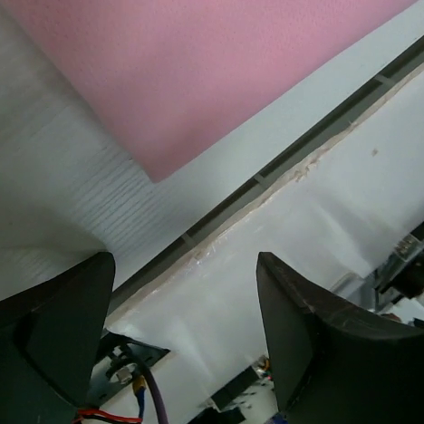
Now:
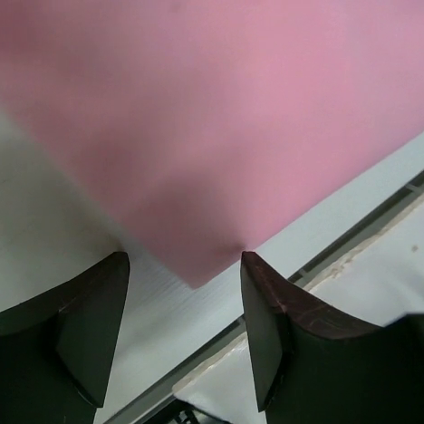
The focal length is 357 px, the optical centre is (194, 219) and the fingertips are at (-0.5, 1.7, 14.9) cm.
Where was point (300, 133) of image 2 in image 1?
out of view
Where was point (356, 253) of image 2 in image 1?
[322, 152]
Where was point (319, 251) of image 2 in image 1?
[283, 149]
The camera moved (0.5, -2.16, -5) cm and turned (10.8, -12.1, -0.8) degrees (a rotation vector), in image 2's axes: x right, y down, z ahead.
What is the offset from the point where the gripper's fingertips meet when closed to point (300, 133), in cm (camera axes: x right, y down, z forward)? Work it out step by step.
In image 1: out of view, so can't triangulate
Depth by eye ~ 15.3 cm
Right of the camera = (x - centre x) * depth / focal length = (300 - 194) * 15.3 / 357 = 4.5 cm
Down from the camera = (y - centre y) * depth / focal length = (133 - 219) * 15.3 / 357 = -3.7 cm
From the fingertips = (right, down, depth) - fingertips = (4.5, -3.7, 15.3) - (-0.5, 1.7, 14.9) = (5.0, -5.4, 0.4) cm
If I closed now, would that point be between the fingertips? no
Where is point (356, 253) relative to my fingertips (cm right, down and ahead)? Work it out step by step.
In image 1: (322, 152)
Lens distortion: small
Corrected for the turn = (322, 152) rotated by (-10.8, 12.1, 0.8) degrees = (413, 219)
Parallax in x = 413 - 356 = 57 px
Pixels from centre = 413 - 194 = 219 px
Depth = (focal length * move right - pixels from centre * move ahead) / parallax = (357 * 0.5 - 219 * (-5)) / 57 = (178.5 - (-1095)) / 57 = 1273.5 / 57 = 22.3 cm
Right of the camera = (x - centre x) * depth / focal length = (356 - 194) * 22.3 / 357 = 10.1 cm
Down from the camera = (y - centre y) * depth / focal length = (253 - 219) * 22.3 / 357 = 2.1 cm
From the fingertips = (right, down, depth) - fingertips = (10.1, 2.1, 22.3) - (-0.5, 1.7, 14.9) = (10.6, 0.4, 7.4) cm
If I closed now, would that point be between the fingertips? no
